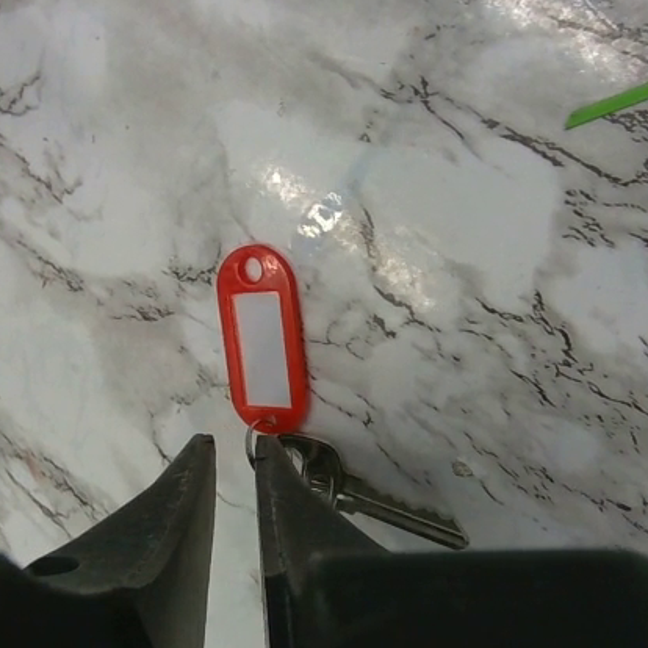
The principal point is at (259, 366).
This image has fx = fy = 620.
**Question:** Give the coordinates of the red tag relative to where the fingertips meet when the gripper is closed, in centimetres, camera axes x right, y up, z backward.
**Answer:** [0.6, 4.0, -0.5]

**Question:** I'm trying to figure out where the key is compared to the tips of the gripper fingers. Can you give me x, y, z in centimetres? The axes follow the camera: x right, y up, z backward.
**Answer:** [2.9, -1.3, -1.0]

